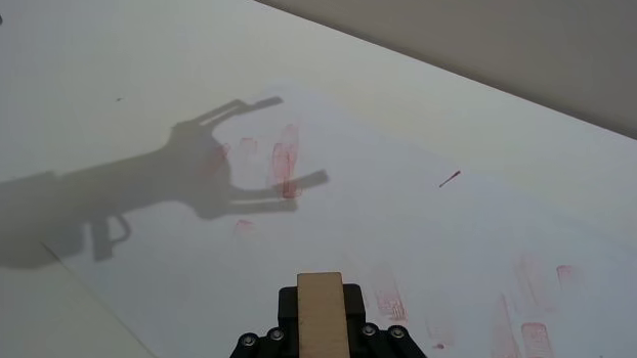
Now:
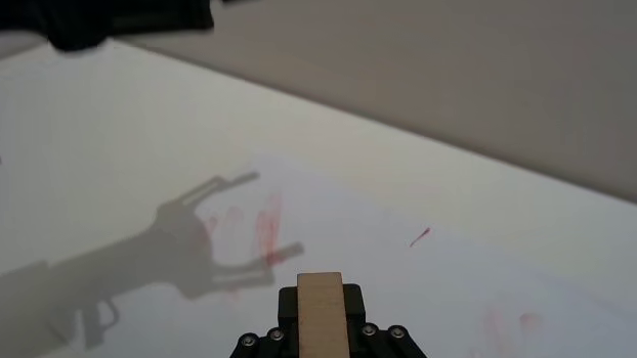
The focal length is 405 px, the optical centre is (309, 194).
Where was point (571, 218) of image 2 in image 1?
[618, 171]
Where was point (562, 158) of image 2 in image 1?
[615, 107]
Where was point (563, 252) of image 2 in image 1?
[607, 205]
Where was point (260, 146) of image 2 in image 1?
[285, 72]
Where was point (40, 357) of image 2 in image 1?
[46, 266]
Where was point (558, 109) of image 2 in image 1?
[622, 51]
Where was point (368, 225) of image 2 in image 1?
[397, 161]
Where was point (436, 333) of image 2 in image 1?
[465, 276]
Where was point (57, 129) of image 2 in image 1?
[67, 38]
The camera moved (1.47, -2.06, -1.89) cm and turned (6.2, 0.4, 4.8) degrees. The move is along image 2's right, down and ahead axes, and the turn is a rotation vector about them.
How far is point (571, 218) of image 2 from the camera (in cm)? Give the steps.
Same point in image 1: (618, 171)
Lens distortion: small
Corrected for the turn = (618, 171) rotated by (-6.2, -0.4, -4.8) degrees = (611, 189)
Disparity in x = 611 - 571 = 40 px
Pixels from centre = 611 - 309 = 302 px
Depth = (focal length * move right - pixels from centre * move ahead) / disparity = (405 * 1.47 - 302 * (-1.89)) / 40 = (595.35 - (-570.78)) / 40 = 1166.13 / 40 = 29.2 cm
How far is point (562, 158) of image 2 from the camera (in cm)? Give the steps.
Same point in image 1: (615, 107)
Lens distortion: small
Corrected for the turn = (615, 107) rotated by (-6.2, -0.4, -4.8) degrees = (598, 128)
Disparity in x = 598 - 562 = 36 px
Pixels from centre = 598 - 309 = 289 px
Depth = (focal length * move right - pixels from centre * move ahead) / disparity = (405 * 1.47 - 289 * (-1.89)) / 36 = (595.35 - (-546.21)) / 36 = 1141.56 / 36 = 31.7 cm
